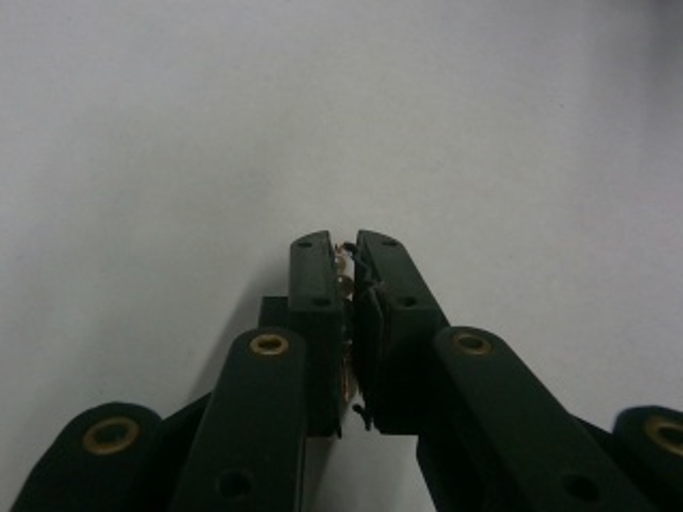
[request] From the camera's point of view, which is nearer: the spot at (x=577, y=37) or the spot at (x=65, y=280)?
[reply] The spot at (x=65, y=280).
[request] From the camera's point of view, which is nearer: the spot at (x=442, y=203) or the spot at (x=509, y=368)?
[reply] The spot at (x=509, y=368).
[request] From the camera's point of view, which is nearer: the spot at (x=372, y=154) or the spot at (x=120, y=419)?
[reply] The spot at (x=120, y=419).
